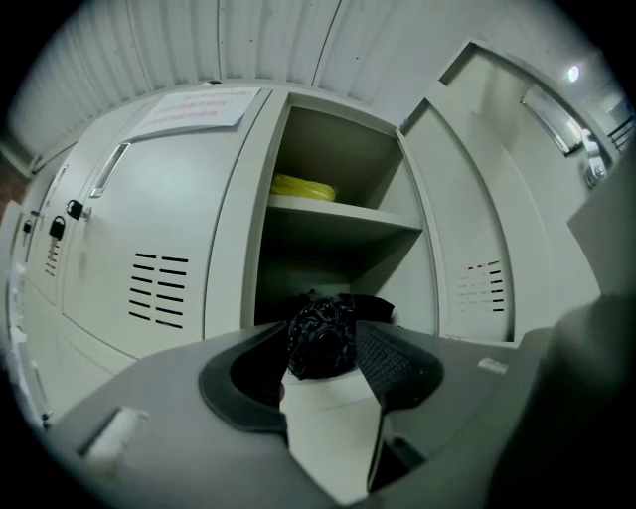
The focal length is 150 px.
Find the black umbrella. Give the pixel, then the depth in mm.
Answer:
(320, 340), 113 mm

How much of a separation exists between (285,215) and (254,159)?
8.7 centimetres

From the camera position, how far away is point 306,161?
1.140 feet

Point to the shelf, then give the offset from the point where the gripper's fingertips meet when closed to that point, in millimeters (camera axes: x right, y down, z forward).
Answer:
(343, 212), offset (28, -113, 105)

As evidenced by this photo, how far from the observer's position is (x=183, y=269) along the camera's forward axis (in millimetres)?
97

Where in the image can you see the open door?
(467, 249)

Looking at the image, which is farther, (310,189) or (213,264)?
(310,189)

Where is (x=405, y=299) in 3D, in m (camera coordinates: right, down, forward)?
(0.181, 0.099, 0.280)

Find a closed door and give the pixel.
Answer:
[149, 229]

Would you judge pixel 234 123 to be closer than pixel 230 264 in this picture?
No

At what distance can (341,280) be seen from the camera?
509mm

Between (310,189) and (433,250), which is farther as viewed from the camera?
(310,189)

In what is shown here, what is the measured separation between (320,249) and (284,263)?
0.14 metres

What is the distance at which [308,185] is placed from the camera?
0.33 meters

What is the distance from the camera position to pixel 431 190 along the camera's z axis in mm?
201

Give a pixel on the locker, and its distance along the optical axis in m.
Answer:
[245, 249], 0.115 m

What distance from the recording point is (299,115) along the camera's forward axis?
0.762 feet

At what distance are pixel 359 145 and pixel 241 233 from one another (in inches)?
13.20

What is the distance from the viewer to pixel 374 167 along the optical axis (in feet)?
1.19

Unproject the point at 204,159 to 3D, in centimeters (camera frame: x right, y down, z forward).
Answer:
(-12.3, -10.0, 12.2)

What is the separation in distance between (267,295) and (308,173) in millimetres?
384

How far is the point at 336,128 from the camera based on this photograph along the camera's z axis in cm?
26.2
